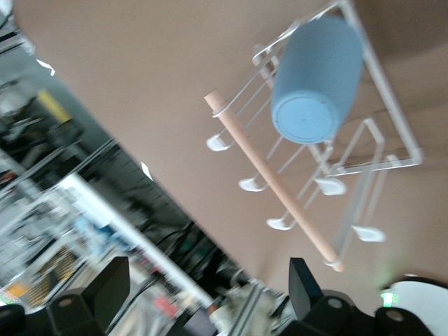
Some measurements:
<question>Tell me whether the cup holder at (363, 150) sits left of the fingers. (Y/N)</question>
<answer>N</answer>
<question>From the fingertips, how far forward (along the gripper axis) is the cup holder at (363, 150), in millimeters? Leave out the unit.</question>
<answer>237</answer>
